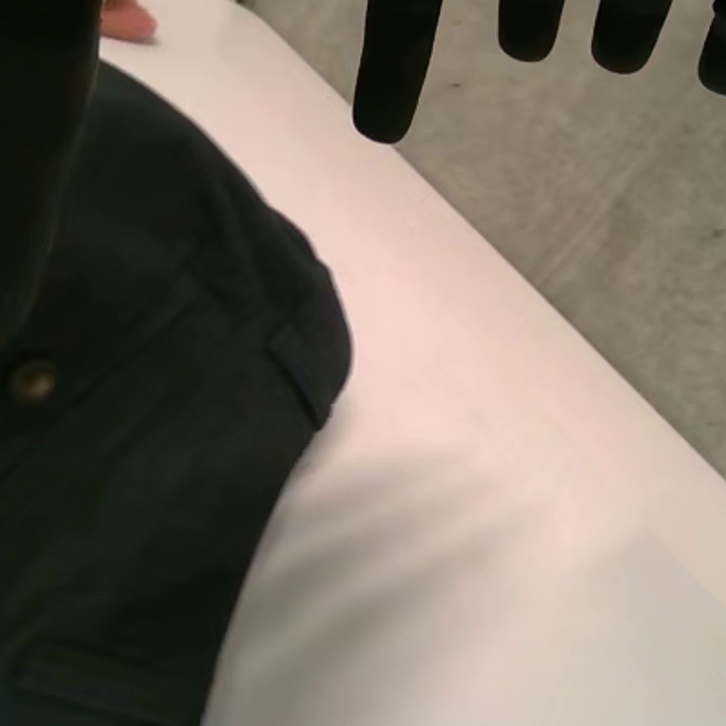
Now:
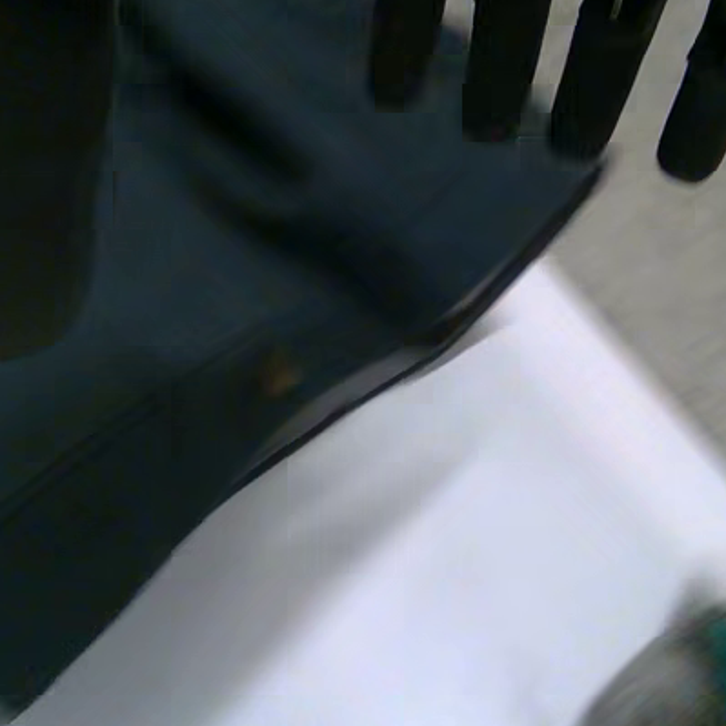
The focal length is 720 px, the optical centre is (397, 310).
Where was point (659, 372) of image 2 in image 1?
out of view
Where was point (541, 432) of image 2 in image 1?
out of view
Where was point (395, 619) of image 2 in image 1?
out of view
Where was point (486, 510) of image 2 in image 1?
out of view
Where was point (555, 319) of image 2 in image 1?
out of view
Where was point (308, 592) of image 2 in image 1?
out of view
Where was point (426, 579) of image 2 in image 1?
out of view
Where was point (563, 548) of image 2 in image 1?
out of view
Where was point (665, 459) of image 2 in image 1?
out of view
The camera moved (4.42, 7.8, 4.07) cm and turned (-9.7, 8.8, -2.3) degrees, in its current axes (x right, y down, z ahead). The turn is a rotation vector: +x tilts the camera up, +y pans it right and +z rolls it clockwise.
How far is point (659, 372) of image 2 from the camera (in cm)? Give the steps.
In image 1: out of view, so can't triangulate
Depth by eye: about 60.8 cm
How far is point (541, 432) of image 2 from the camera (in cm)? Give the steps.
In image 1: out of view, so can't triangulate
Depth by eye: about 42.5 cm
